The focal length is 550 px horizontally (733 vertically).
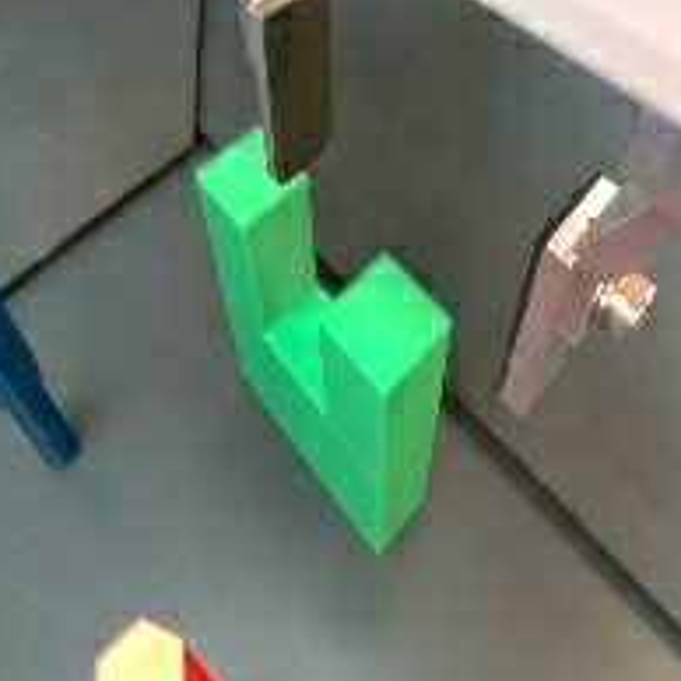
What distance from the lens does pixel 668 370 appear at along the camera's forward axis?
0.713 feet

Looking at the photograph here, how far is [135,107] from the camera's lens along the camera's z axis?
1.123 feet

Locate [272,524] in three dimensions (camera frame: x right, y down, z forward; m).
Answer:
(-0.031, 0.063, 0.250)

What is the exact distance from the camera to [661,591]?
217mm

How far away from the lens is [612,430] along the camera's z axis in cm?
22.8

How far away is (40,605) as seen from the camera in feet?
0.775

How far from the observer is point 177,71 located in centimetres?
35.4

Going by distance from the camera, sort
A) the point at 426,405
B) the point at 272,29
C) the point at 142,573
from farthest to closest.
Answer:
the point at 142,573, the point at 426,405, the point at 272,29

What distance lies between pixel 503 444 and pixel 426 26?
160 mm

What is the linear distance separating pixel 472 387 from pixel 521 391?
0.129 metres

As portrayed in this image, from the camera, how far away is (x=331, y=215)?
1.007 ft

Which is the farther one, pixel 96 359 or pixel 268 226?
pixel 96 359

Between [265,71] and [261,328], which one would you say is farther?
[261,328]

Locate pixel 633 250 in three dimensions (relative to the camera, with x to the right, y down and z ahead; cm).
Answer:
(5.3, -1.2, 9.8)

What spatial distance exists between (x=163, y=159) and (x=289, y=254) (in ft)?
0.571

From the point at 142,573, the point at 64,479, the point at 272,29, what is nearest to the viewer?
the point at 272,29

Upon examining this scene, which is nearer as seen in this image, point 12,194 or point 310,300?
point 310,300

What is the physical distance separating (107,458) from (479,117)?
21.6cm

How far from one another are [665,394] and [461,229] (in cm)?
10.5

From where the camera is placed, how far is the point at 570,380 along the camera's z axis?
0.779 feet

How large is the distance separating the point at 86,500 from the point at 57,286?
10.7 centimetres

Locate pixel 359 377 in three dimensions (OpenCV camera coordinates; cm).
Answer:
(0.6, 0.9, 16.9)

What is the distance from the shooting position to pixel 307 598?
0.234 metres
